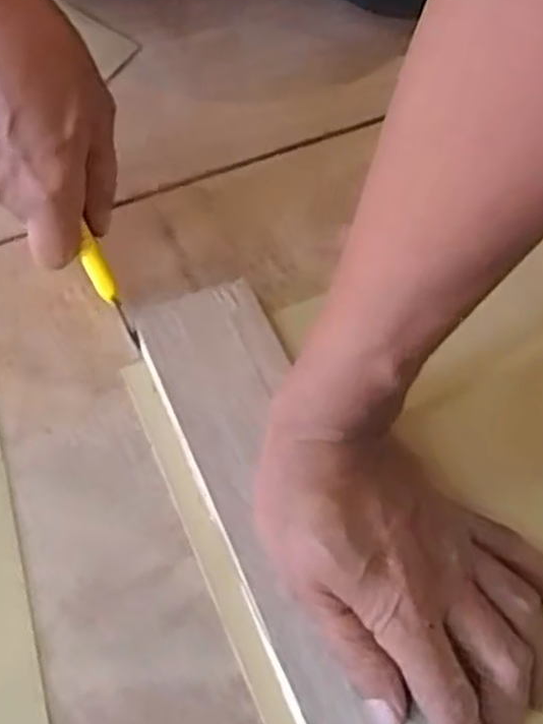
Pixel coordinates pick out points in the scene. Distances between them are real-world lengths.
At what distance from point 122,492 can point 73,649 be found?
6.9cm

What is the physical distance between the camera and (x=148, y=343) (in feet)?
1.327

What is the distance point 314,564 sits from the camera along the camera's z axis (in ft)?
1.099

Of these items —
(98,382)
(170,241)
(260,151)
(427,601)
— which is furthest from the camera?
(260,151)

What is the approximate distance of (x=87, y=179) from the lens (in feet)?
1.240

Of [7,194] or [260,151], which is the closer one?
[7,194]

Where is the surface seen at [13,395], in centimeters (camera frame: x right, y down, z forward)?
(-12.8, 1.5, 40.0)

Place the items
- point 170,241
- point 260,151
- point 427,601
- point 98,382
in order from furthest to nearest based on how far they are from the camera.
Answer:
point 260,151, point 170,241, point 98,382, point 427,601

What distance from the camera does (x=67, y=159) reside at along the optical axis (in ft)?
1.171

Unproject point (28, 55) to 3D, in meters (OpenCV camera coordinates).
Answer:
(-0.106, -0.134, 0.334)

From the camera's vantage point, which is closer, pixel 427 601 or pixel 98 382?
pixel 427 601

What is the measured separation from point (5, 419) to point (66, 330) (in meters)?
0.056

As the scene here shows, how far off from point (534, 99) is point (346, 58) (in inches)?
13.13

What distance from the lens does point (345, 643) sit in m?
0.343

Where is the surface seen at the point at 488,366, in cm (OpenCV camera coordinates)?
(11.6, 0.0, 45.0)

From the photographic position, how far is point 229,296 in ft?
1.377

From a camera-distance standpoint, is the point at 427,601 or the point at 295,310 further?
the point at 295,310

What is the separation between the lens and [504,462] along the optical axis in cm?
43.0

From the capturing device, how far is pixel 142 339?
407 mm

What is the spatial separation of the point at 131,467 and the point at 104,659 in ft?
0.275

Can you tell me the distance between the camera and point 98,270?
39.4 cm

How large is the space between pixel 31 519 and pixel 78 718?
0.085 m

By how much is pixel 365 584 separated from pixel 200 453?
96mm
